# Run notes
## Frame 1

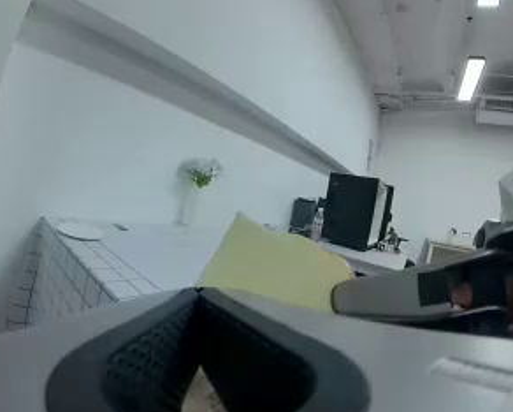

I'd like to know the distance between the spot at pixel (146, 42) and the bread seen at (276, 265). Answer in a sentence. It's about 86 cm.
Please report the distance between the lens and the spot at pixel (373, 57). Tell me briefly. Estimated at 282 cm.
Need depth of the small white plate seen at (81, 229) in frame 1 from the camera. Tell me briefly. Roughly 68 cm from the viewpoint.
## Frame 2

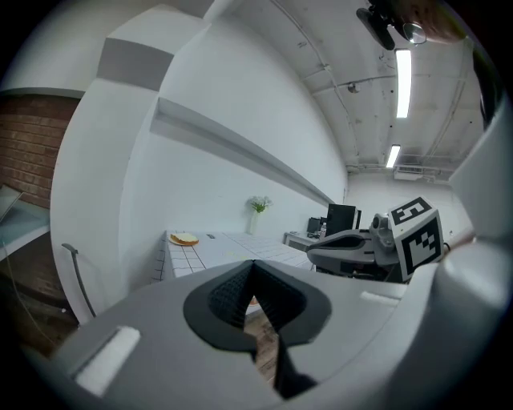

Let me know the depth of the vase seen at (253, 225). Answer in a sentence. I'd say 93 cm.
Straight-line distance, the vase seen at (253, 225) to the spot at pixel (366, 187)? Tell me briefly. Approximately 410 cm.
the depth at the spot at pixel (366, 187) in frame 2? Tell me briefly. Maybe 297 cm.
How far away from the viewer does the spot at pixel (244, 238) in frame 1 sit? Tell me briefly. 24 cm or so.
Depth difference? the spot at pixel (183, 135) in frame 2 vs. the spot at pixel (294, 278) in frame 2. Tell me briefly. 44 cm, approximately.
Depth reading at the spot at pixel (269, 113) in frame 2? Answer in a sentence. Its depth is about 76 cm.
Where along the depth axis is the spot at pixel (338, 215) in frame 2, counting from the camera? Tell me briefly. 124 cm, roughly.
